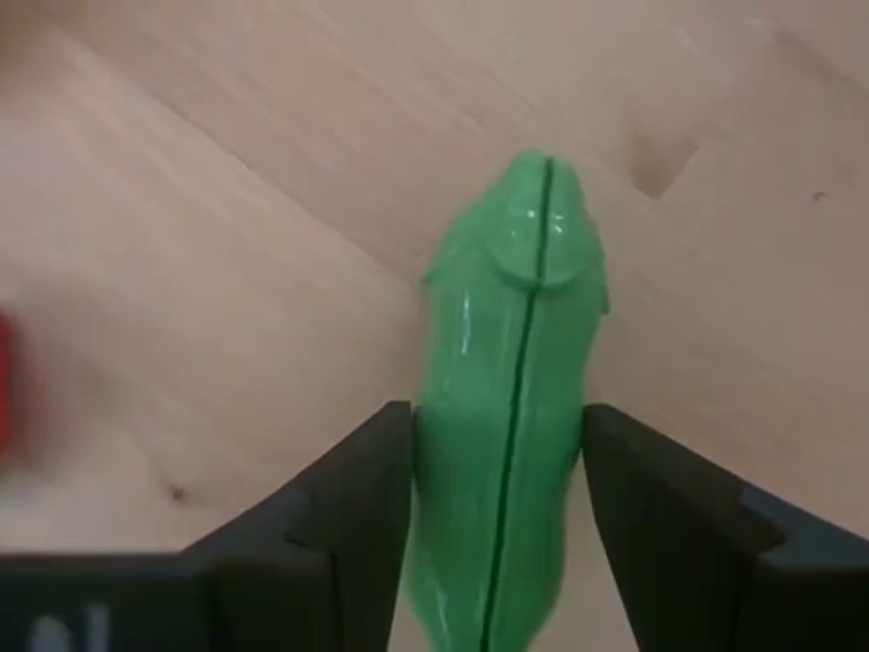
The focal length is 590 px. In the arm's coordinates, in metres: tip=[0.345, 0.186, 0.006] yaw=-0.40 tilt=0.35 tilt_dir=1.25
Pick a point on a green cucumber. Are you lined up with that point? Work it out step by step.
Green cucumber: at (507, 363)
Where the gripper would land: (508, 420)
Error right in the picture ≈ 0.000 m
Error up in the picture ≈ 0.011 m
Picture right, in the arm's axes = (cos(yaw), sin(yaw)) = (cos(-0.40), sin(-0.40)) = (0.921, -0.389)
Picture up, in the arm's axes = (-sin(yaw), cos(yaw)) = (0.389, 0.921)
Move = error right * picture right + error up * picture up = 0.000 * (0.921, -0.389) + 0.011 * (0.389, 0.921) = (0.004, 0.010) m
Goal = tip + move = (0.345, 0.186) + (0.004, 0.010) = (0.349, 0.196) m
Length of the move = sqrt(0.004^2 + 0.010^2) = 0.011 m
Lined up (within 0.02 m)? 0.011 < 0.02, so yes
